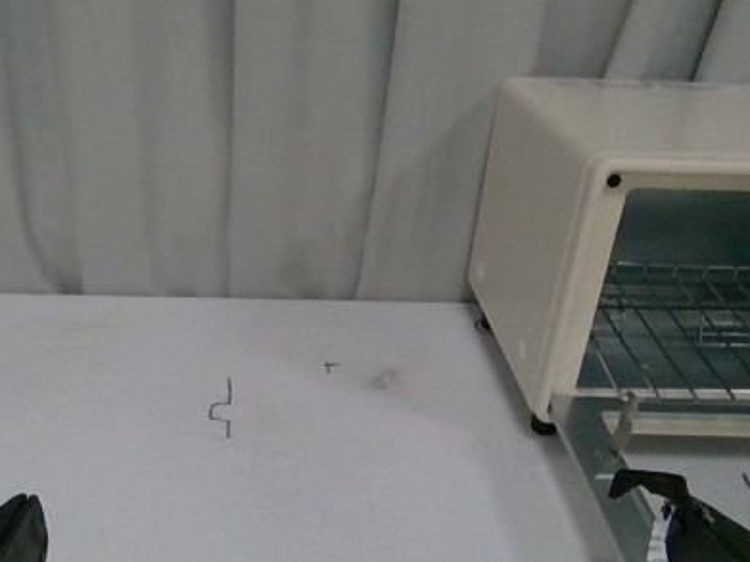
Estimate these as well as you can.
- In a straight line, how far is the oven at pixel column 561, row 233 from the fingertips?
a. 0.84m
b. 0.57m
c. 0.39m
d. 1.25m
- c
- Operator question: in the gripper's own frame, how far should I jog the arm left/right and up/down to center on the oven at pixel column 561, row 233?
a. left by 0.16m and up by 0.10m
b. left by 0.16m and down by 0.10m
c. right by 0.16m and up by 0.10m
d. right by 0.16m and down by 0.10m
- d
